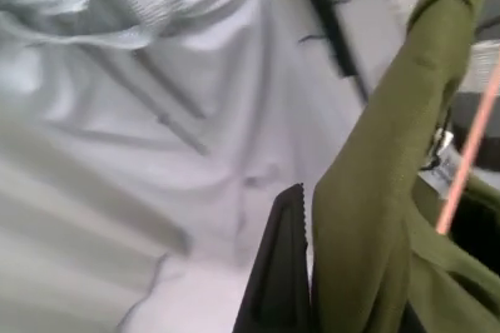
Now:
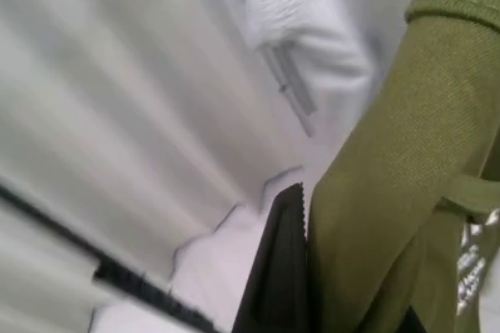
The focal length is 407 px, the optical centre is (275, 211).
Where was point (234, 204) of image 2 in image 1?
[159, 259]
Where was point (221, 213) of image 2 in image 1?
[148, 273]
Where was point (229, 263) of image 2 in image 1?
[176, 317]
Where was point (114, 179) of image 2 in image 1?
[22, 282]
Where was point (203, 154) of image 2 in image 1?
[108, 222]
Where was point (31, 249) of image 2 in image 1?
out of view
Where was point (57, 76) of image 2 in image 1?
out of view
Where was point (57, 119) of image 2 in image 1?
out of view
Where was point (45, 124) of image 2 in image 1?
out of view
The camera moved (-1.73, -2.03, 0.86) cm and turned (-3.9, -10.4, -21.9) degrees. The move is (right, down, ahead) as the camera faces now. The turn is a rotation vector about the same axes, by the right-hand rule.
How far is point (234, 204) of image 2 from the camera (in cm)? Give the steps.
Same point in image 1: (159, 259)
Lens distortion: small
With the camera's turn undone = (159, 259) rotated by (3.9, 10.4, 21.9) degrees = (230, 199)
Parallax in y = 199 - 204 = -5 px, too small to triangulate
Depth ≈ 155.0 cm
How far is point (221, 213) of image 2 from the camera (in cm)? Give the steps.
Same point in image 1: (148, 273)
Lens distortion: small
With the camera's turn undone = (148, 273) rotated by (3.9, 10.4, 21.9) degrees = (216, 208)
Parallax in x = 216 - 221 = -5 px, too small to triangulate
Depth ≈ 153.4 cm
